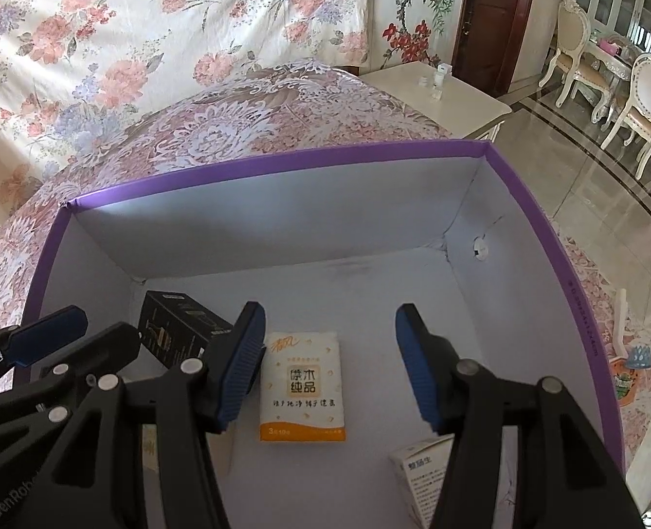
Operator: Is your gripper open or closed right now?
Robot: The gripper is open, with a wide gap between its blue-padded fingers.
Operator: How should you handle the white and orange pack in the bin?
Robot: Grip it gently by its sides, since the soft packaging could get crushed.
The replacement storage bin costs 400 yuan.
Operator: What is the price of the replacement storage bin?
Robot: 400 yuan
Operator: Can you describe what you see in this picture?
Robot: Black gripper fingers with blue pads reach into a white bin with a purple rim that holds a white and orange pack and some small boxes, with floral fabric around it and ornate white chairs in the background.
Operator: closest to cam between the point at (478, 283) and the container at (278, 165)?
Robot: container at (278, 165)
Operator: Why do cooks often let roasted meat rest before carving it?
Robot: Resting lets the juices settle back into the meat, so less liquid runs out when it is cut.
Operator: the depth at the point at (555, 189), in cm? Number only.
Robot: 131.7
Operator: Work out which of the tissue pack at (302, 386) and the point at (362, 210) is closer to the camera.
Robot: tissue pack at (302, 386)
